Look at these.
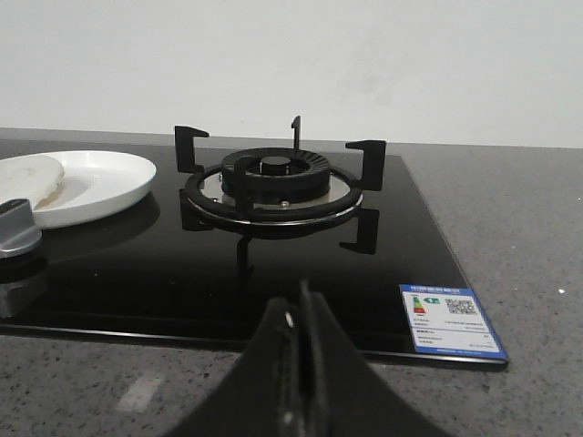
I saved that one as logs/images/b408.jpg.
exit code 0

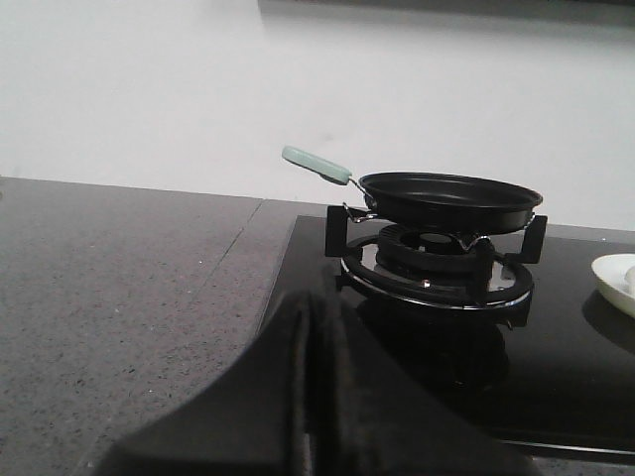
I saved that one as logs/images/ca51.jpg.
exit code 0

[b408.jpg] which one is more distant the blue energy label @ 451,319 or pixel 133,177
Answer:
Pixel 133,177
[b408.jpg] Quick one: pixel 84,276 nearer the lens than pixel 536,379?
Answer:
No
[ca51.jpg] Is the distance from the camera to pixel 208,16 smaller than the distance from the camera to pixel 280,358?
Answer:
No
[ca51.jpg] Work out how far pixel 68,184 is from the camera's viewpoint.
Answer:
74.5 cm
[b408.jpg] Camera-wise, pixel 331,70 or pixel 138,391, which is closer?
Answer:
Pixel 138,391
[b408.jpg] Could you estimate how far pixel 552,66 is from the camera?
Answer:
64.5 cm
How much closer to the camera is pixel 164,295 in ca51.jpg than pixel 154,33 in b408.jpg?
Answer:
27.5 cm
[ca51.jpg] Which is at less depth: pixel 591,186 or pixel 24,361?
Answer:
Pixel 24,361
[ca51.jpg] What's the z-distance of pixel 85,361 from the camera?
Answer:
29.8 cm
